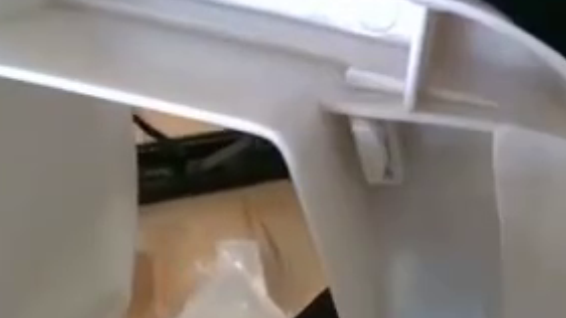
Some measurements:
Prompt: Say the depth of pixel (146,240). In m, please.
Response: 0.588

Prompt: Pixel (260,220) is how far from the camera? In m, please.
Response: 0.598

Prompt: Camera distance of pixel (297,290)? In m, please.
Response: 0.525

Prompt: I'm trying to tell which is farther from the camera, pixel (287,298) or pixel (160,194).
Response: pixel (160,194)

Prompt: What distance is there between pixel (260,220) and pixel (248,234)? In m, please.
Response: 0.020

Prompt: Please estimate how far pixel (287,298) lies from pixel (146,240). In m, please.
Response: 0.142

